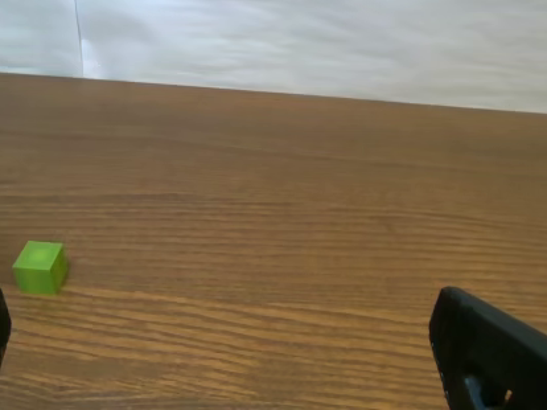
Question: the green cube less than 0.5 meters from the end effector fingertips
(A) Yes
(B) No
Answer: A

